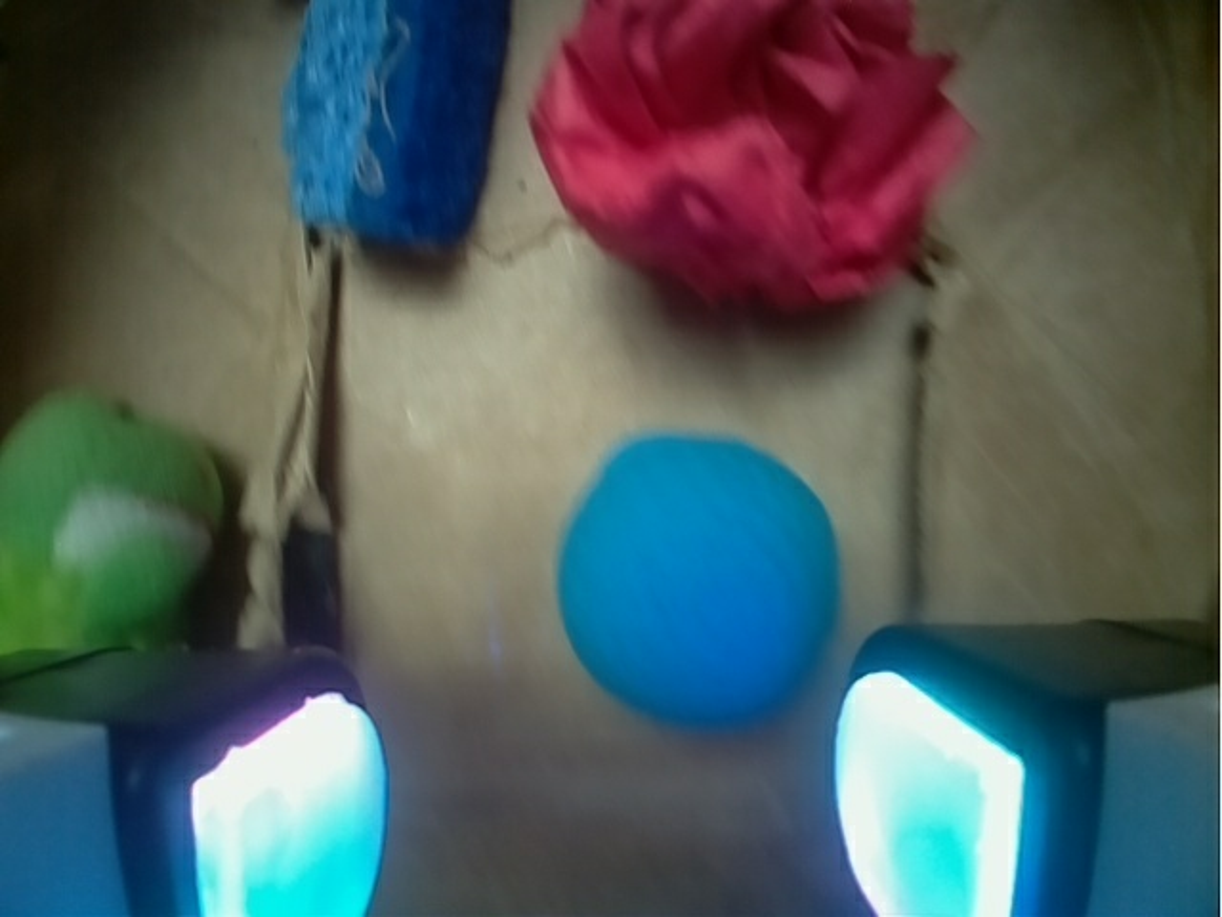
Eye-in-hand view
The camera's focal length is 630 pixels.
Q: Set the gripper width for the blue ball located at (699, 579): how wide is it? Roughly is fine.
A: 4 centimetres or so.
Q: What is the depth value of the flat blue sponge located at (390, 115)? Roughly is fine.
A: It's roughly 9 centimetres from the lens.
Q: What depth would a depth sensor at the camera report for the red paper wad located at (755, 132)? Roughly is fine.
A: Estimated at 7 centimetres.
